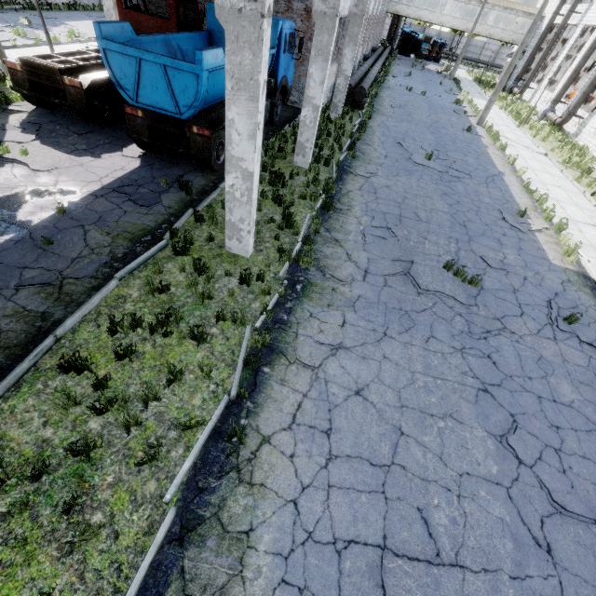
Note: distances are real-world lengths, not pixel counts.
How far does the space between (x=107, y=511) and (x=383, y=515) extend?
3.50 meters

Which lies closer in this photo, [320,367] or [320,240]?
[320,367]

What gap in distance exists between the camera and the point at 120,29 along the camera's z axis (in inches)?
305

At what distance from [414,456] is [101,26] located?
11.5 meters

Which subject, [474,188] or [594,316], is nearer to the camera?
[594,316]

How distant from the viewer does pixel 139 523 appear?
3.55 metres

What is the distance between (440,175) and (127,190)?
1253 centimetres

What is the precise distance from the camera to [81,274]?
5.91 metres

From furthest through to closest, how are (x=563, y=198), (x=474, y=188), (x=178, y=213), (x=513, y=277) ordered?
(x=563, y=198) > (x=474, y=188) > (x=513, y=277) > (x=178, y=213)

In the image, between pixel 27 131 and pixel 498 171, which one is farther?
pixel 498 171

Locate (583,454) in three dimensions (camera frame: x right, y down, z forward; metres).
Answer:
(4.96, 2.73, 5.18)

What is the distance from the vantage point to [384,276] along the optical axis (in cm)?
767

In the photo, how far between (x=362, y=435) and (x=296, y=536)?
1.66m

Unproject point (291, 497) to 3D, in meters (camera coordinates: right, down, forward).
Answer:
(-0.09, 2.68, 4.00)

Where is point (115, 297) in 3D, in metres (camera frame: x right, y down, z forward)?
(-3.53, -0.01, 5.75)

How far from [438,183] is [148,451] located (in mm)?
13662

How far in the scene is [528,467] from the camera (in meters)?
4.85

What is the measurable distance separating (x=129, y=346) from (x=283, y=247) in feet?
14.1

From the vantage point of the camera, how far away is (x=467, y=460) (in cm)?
476

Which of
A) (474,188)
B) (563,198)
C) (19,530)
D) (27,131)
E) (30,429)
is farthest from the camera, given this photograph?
(563,198)

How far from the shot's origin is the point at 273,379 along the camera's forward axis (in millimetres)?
5141

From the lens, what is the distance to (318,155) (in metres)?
12.2

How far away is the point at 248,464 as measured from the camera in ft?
13.7
